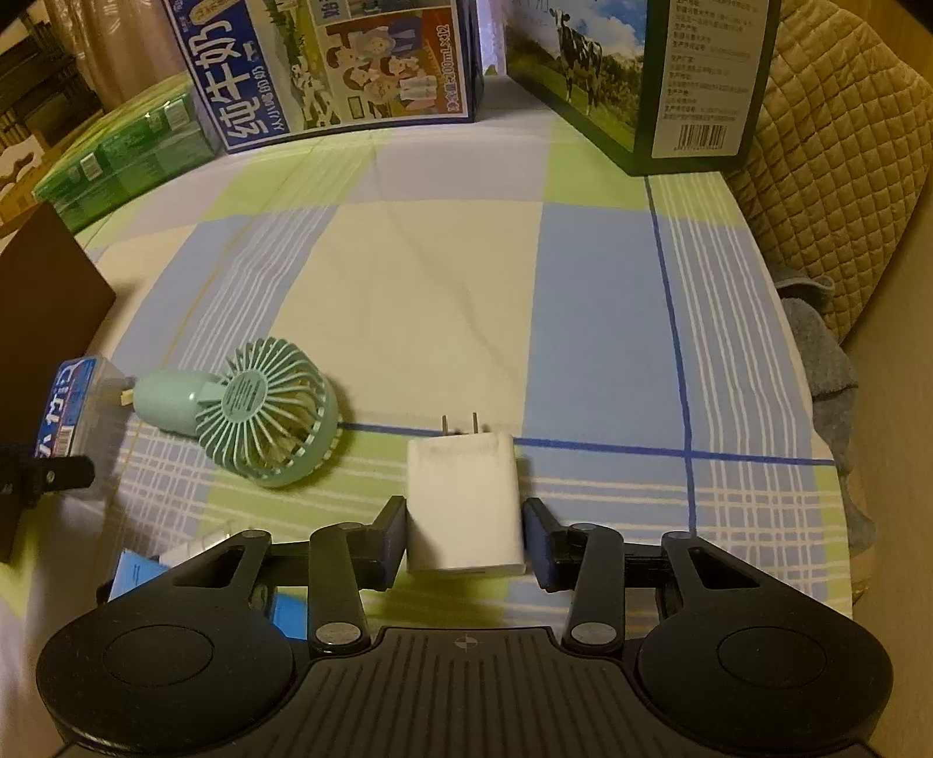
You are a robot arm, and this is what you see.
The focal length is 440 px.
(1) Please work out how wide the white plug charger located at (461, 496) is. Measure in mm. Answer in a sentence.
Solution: The span of the white plug charger located at (461, 496) from edge to edge is 36 millimetres.
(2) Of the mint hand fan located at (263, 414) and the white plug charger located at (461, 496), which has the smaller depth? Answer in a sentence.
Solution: Of the white plug charger located at (461, 496) and the mint hand fan located at (263, 414), the one nearer the lens is the white plug charger.
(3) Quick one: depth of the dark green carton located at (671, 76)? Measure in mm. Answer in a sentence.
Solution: The camera sees the dark green carton located at (671, 76) at a depth of 207 millimetres.
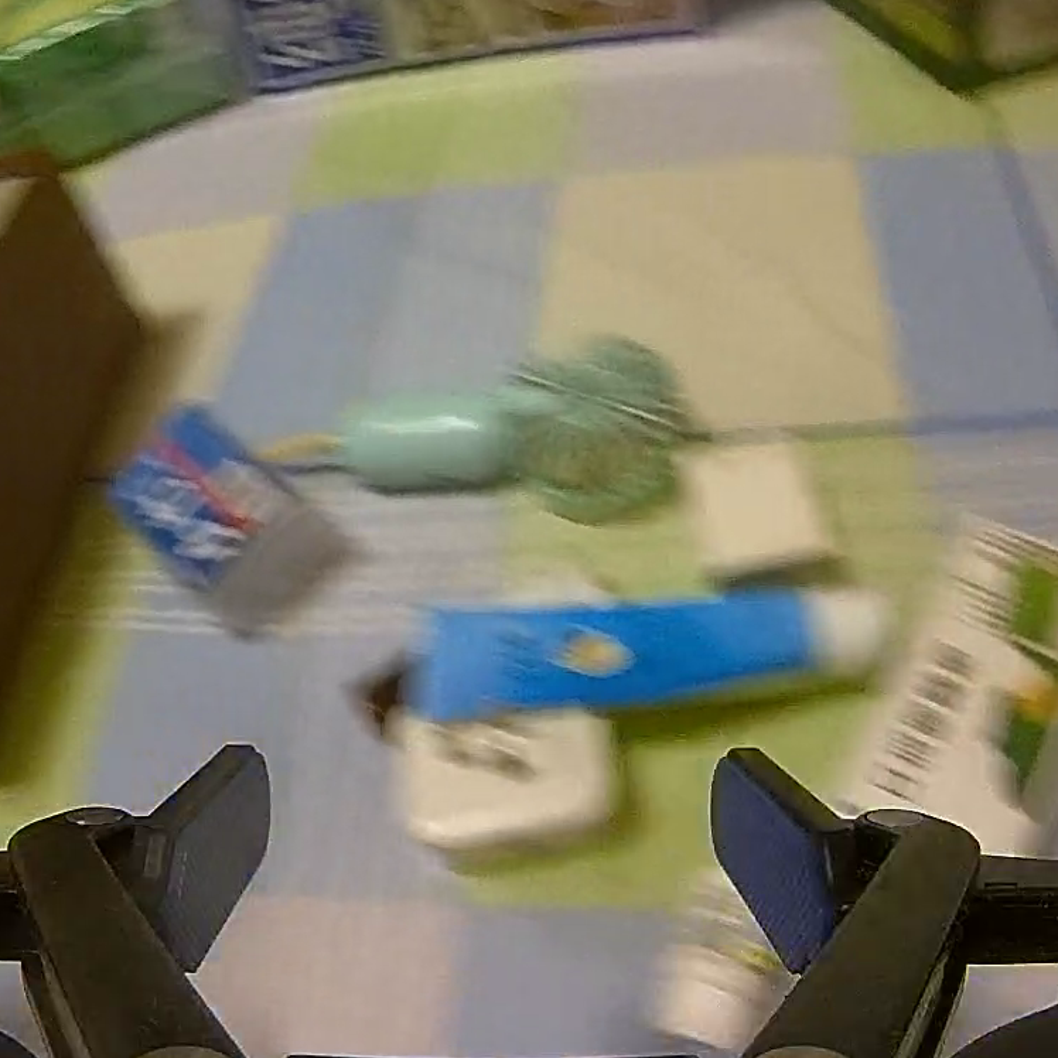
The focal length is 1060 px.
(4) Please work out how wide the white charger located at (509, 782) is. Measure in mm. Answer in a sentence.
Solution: The span of the white charger located at (509, 782) from edge to edge is 40 millimetres.
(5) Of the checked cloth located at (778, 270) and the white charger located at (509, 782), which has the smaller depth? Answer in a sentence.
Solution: Of the white charger located at (509, 782) and the checked cloth located at (778, 270), the one nearer the lens is the white charger.
